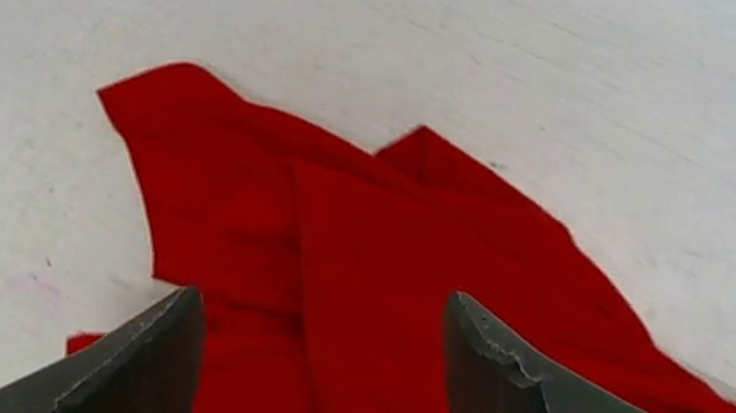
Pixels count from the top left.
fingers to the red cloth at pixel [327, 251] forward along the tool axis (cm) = 10
